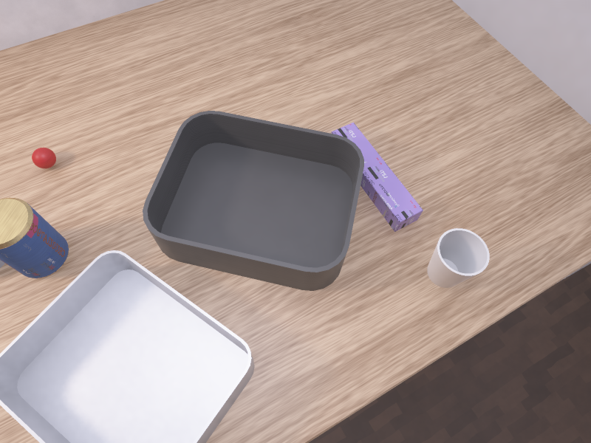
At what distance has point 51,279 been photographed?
2.000ft

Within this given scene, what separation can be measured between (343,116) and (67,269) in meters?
0.519

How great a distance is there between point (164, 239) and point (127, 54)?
1.530 feet

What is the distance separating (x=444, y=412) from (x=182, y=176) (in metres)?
1.035

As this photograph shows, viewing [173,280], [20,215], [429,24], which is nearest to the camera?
[20,215]

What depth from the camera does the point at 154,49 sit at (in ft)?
2.741

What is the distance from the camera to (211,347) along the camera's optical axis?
0.569m

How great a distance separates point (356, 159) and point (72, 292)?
43.9 cm

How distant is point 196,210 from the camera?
66.6cm

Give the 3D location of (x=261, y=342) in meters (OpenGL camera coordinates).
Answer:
(-0.047, -0.166, -0.576)

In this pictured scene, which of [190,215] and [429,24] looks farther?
[429,24]

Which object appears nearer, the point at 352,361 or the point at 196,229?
the point at 352,361

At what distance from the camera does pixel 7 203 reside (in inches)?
21.29

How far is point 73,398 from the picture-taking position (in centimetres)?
53.5

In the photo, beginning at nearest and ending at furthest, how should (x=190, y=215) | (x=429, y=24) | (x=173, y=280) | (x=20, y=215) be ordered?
1. (x=20, y=215)
2. (x=173, y=280)
3. (x=190, y=215)
4. (x=429, y=24)

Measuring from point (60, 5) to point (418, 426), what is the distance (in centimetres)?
134.5

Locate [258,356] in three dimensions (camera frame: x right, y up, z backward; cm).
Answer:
(-5.0, -18.2, -56.8)

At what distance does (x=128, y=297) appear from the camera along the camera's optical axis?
59.7 centimetres

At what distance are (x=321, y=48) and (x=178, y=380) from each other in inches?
26.19

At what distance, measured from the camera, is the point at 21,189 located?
678 mm

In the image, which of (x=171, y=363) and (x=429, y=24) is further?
(x=429, y=24)

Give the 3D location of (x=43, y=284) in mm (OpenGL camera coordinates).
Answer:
(-362, -91, -606)

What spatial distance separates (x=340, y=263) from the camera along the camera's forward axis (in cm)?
57.0
